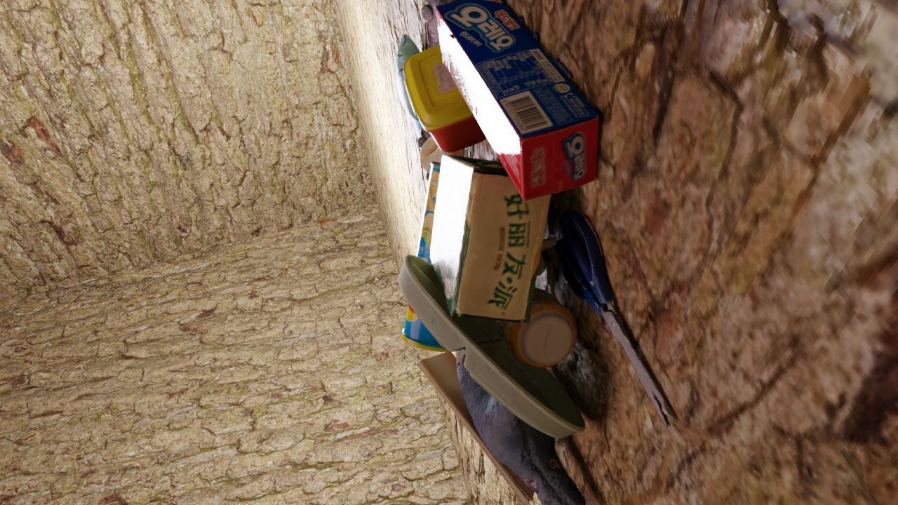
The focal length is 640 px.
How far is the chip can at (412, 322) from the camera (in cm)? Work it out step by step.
Edges: (432, 162), (437, 351)
Actual size parallel to the image plane: about 22.0 cm
Size in the image = sqrt((437 - 432)^2 + (351 - 162)^2) = 189 px
Distance from the camera = focal length * actual size / size in the image = 640 * 22.0 / 189 = 74.5 cm
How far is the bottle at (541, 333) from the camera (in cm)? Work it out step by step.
Edges: (564, 307), (519, 360)
Actual size parallel to the image plane: about 6.5 cm
Size in the image = sqrt((564 - 519)^2 + (360 - 307)^2) = 70 px
Distance from the camera = focal length * actual size / size in the image = 640 * 6.5 / 70 = 59.4 cm
